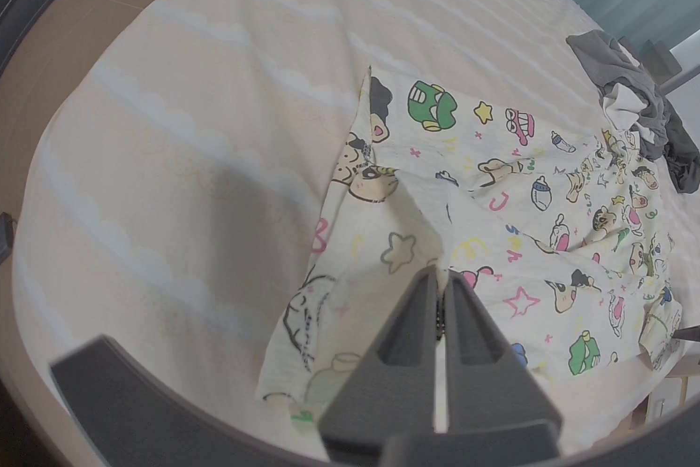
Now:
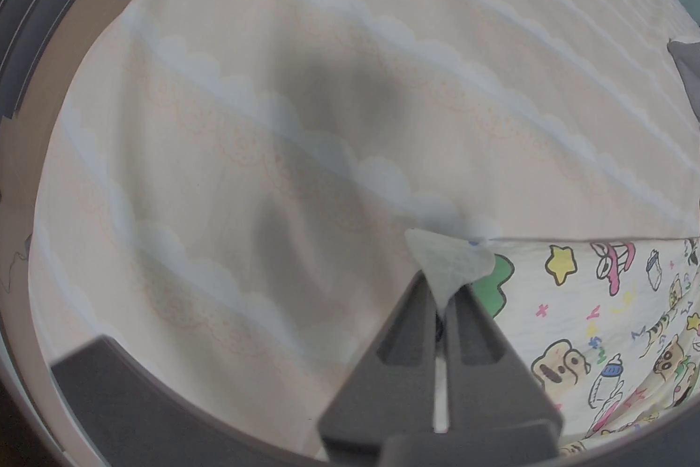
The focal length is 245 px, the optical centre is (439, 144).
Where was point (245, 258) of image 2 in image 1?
[312, 71]
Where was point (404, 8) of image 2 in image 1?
out of view
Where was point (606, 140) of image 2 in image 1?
[505, 68]
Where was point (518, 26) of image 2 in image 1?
[447, 10]
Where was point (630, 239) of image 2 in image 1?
[533, 120]
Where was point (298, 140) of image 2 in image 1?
[341, 32]
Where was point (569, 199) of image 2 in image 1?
[482, 84]
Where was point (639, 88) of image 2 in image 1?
[533, 52]
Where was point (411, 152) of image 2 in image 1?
[395, 46]
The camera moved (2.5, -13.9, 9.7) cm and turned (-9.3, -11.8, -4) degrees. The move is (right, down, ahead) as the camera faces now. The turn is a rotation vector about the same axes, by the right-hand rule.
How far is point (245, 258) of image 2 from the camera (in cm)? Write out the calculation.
Same point in image 1: (312, 71)
Lens distortion: too large to triangulate
Estimated depth ≈ 8.1 cm
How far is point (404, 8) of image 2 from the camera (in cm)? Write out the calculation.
Same point in image 1: out of view, so can't triangulate
Estimated depth ≈ 14.3 cm
